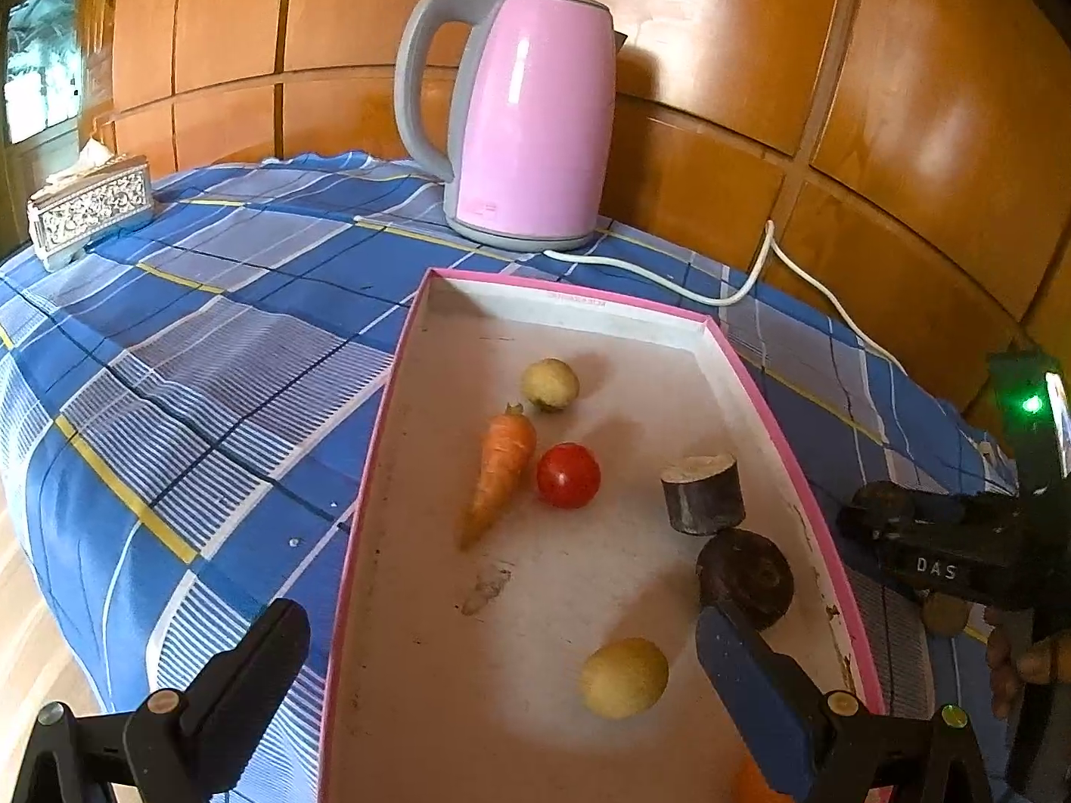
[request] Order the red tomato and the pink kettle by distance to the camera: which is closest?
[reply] The red tomato
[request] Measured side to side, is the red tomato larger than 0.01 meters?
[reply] Yes
